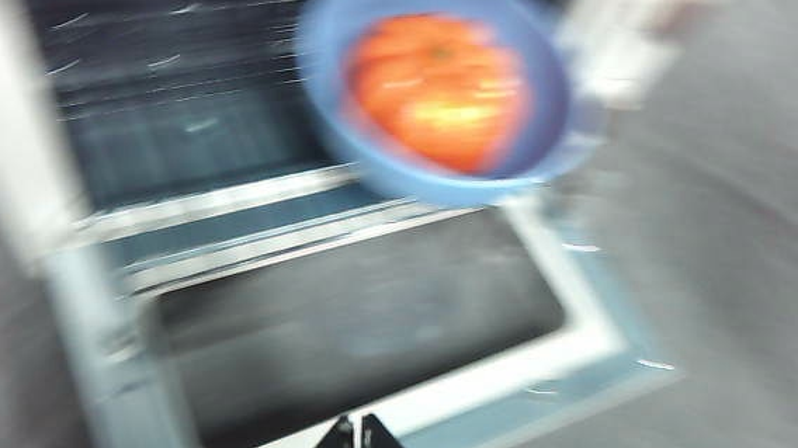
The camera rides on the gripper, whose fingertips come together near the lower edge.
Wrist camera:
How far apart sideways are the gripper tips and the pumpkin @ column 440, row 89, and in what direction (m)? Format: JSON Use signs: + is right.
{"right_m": 0.038}
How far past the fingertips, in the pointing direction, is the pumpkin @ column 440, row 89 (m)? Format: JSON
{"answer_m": 0.212}
